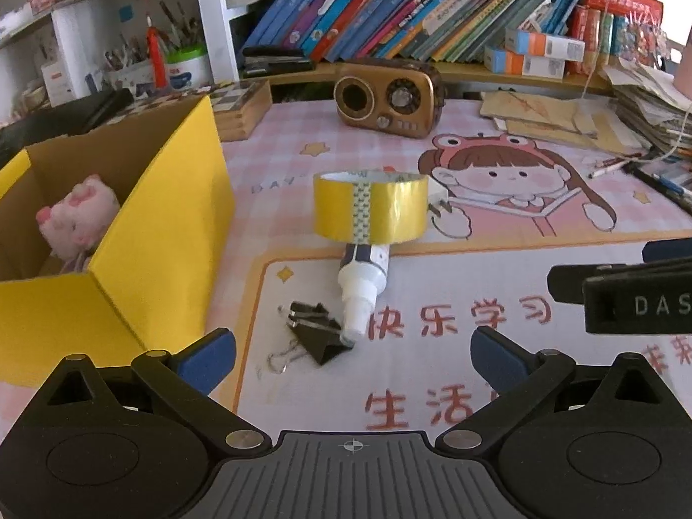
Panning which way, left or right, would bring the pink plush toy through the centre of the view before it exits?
left
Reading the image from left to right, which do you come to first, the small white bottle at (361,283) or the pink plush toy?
the pink plush toy
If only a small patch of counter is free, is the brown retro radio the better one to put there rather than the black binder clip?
no
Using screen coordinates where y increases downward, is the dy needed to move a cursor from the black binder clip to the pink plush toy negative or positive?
negative
